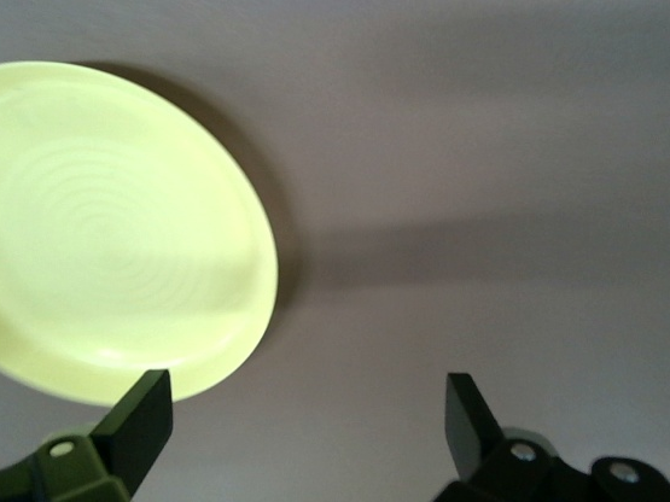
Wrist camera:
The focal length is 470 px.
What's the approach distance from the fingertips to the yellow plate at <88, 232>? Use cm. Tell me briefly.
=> 7.9 cm more.
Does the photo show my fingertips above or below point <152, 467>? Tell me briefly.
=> The fingertips appear above point <152, 467> in the photo.
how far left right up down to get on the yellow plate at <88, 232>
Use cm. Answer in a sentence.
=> Slide 11.9 cm left and 4.2 cm up.
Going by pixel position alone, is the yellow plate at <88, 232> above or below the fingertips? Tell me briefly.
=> In the photo, the yellow plate at <88, 232> is above the fingertips.
